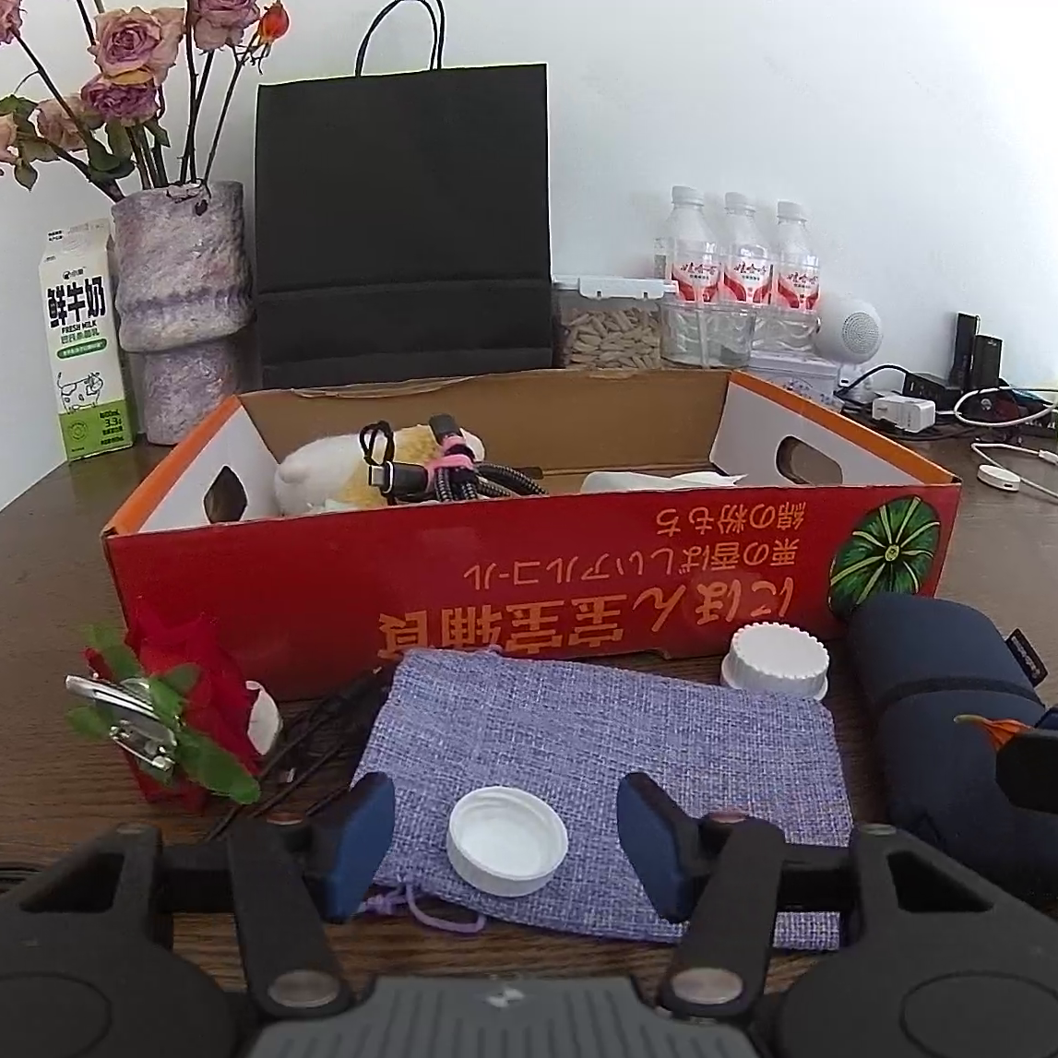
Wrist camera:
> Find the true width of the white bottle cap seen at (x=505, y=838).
Approximately 0.030m.
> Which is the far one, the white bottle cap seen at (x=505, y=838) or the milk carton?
I think the milk carton.
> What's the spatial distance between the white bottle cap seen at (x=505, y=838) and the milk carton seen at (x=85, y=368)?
Just about 0.621m.
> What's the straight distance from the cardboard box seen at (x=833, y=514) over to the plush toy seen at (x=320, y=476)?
About 0.244m, straight-line.
